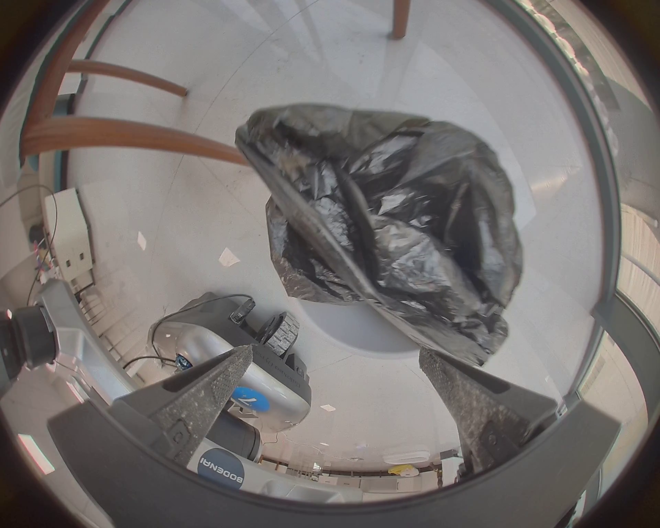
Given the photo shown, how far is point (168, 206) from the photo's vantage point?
45.3cm

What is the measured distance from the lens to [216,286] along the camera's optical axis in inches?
21.38

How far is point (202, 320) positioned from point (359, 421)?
3.264ft

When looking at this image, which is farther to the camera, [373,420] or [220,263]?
[373,420]

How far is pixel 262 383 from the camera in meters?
0.315

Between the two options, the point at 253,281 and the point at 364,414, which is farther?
the point at 364,414

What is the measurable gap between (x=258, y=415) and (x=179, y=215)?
0.629 m

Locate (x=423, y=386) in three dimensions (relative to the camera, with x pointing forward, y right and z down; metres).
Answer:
(0.579, 0.374, 0.489)

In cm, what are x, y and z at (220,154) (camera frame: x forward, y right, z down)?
(21.7, -16.3, -16.3)

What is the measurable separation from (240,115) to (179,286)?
0.659m

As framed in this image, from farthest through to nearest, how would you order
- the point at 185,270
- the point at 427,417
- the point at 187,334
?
the point at 427,417 → the point at 185,270 → the point at 187,334

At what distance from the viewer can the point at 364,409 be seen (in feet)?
2.366

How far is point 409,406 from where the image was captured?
65.9 centimetres

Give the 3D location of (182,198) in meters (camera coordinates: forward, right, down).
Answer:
(0.430, -0.446, -0.199)

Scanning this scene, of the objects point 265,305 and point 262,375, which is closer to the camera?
point 262,375

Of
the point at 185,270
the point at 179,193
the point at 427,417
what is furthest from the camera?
the point at 427,417

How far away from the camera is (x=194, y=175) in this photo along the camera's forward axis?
1.291ft

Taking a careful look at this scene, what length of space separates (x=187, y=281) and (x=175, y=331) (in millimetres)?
318

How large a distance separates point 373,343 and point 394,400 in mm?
731

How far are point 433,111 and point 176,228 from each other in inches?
30.47

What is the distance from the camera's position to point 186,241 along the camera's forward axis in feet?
1.620

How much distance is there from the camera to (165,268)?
0.578 metres

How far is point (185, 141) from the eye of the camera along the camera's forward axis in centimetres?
14.9
